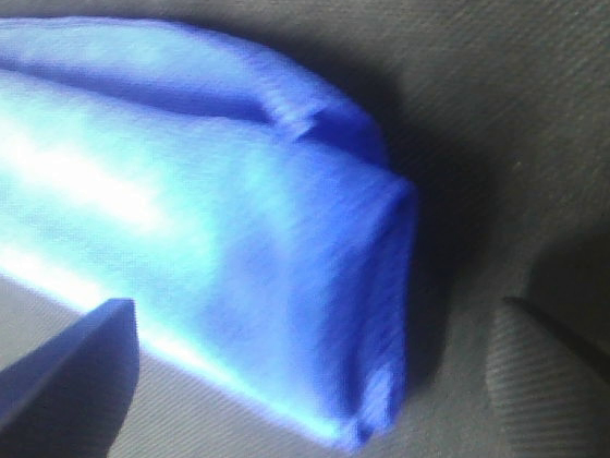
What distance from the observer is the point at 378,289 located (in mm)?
118

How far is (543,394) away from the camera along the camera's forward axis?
0.099 m

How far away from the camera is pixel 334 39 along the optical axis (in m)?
0.123

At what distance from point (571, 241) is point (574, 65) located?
0.114 ft

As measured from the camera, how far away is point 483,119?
112 millimetres

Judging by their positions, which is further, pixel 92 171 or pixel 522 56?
pixel 92 171

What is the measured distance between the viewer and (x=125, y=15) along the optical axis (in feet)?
0.498

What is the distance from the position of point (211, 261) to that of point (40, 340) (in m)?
0.120

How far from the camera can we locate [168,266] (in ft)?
0.458

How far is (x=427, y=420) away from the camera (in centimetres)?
13.9

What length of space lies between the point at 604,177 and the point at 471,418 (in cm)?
6.4

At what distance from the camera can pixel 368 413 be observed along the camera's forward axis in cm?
12.5

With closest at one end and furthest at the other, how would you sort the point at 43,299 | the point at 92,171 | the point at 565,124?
1. the point at 565,124
2. the point at 92,171
3. the point at 43,299

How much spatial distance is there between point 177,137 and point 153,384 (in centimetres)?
9.5

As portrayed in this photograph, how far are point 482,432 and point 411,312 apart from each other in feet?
0.105

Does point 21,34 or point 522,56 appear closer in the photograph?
point 522,56

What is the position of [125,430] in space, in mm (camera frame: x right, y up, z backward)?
(-65, -72, -204)

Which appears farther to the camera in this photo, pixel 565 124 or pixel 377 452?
pixel 377 452

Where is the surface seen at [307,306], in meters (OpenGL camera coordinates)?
(0.001, -0.017, -0.119)

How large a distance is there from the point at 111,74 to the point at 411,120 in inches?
3.34

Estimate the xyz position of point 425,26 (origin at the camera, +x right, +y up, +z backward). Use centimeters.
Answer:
(2.5, 4.2, -11.2)

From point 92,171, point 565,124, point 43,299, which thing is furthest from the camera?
point 43,299

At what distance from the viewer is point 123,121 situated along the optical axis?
0.465 feet
